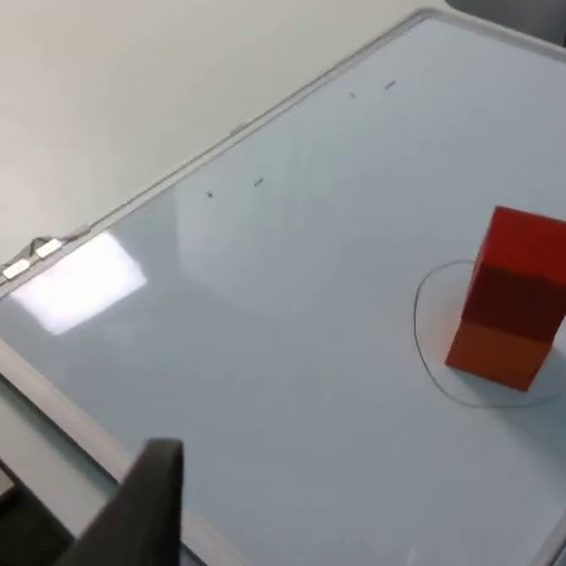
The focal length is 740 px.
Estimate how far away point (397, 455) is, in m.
0.432
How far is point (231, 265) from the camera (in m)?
0.542
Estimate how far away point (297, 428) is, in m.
0.447
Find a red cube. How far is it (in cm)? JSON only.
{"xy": [527, 274], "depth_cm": 38.8}
